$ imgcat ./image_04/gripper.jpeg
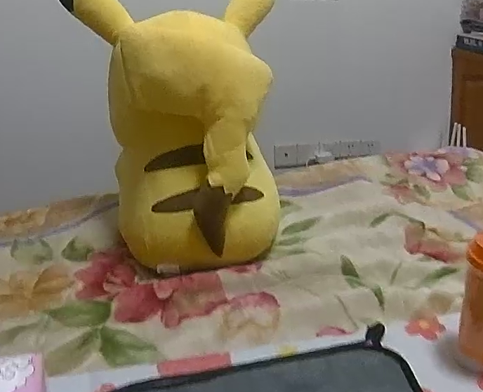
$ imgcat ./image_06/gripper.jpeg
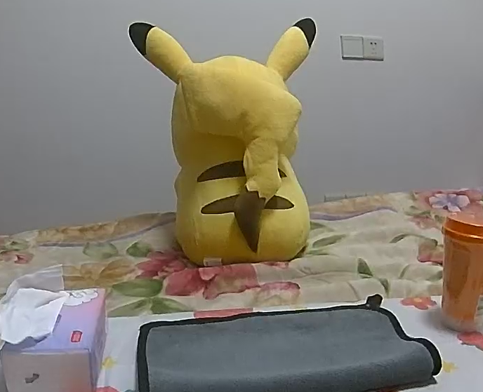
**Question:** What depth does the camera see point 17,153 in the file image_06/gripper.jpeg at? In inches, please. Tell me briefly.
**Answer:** I'd estimate 68.4 in.

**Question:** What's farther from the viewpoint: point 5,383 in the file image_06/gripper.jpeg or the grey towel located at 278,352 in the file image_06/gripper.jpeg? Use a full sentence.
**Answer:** The grey towel located at 278,352 in the file image_06/gripper.jpeg is the farther one.

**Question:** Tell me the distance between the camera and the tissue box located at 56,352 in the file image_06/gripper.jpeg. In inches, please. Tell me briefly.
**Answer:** Somewhere near 17.5 in.

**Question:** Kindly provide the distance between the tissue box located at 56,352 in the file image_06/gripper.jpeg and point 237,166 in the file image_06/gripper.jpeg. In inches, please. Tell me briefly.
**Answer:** Just about 19.2 in.

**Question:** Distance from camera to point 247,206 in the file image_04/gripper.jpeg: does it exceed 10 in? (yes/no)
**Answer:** yes

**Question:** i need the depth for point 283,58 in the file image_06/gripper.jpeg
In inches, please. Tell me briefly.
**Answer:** Approximately 38.5 in.

